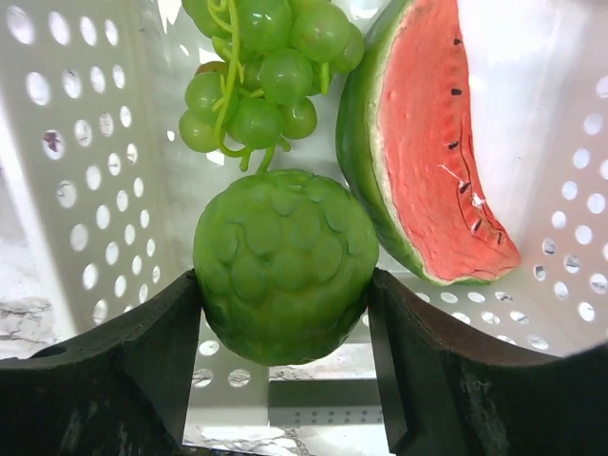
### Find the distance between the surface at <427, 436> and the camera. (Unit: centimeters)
about 8.1 cm

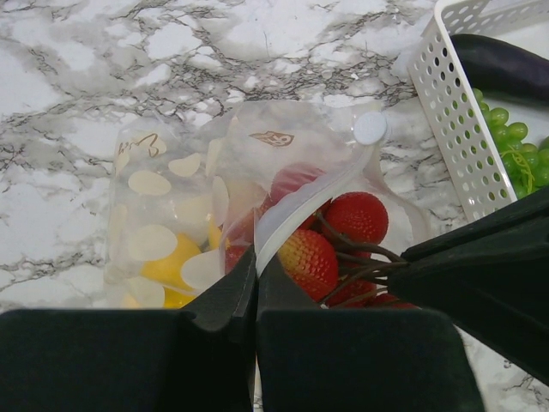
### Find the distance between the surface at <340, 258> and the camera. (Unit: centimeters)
about 17.5 cm

